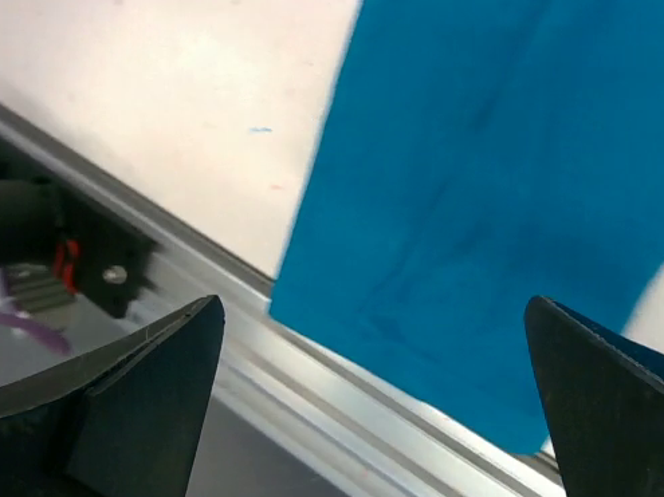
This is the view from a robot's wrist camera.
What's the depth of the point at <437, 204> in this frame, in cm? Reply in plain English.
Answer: Seen from the camera, the point at <437, 204> lies at a depth of 28.3 cm.
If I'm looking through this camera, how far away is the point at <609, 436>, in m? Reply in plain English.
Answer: Looking through the camera, the point at <609, 436> is about 0.094 m away.
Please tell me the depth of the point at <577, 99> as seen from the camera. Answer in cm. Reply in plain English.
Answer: In this image, the depth of the point at <577, 99> is roughly 24.3 cm.
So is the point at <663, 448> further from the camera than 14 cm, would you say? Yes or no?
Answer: No
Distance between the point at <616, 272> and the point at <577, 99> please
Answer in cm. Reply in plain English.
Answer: A string stretched from the point at <616, 272> to the point at <577, 99> would measure 8.6 cm.
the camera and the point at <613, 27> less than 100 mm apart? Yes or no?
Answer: No
